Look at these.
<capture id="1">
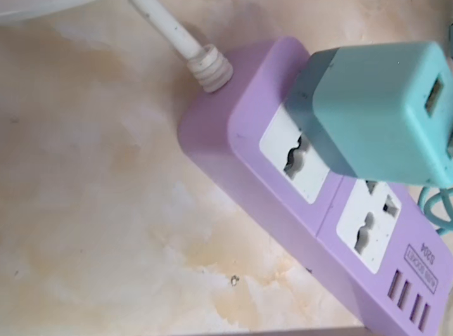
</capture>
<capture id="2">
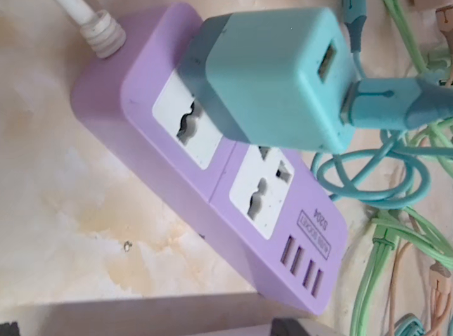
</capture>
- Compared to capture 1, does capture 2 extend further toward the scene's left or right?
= right
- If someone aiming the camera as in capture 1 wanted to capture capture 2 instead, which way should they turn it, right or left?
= right
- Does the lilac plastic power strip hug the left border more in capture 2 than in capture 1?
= yes
